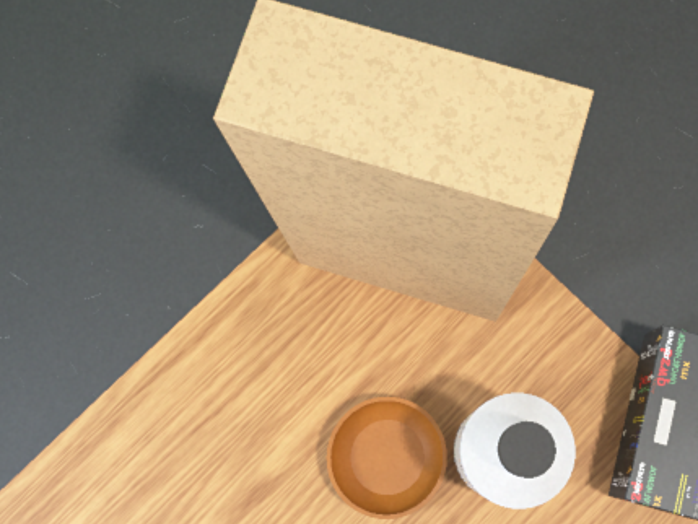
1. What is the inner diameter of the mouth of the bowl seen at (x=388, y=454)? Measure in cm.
7.5
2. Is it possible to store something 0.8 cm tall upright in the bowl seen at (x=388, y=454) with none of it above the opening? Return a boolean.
true
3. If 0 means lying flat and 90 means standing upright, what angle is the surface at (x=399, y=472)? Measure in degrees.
0
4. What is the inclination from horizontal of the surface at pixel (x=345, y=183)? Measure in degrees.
90
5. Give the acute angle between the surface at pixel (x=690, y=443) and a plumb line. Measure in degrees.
90
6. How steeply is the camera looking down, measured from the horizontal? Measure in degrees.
76
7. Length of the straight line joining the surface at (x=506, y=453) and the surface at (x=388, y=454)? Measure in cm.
14.5
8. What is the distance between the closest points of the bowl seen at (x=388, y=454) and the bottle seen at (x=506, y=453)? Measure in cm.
0.6
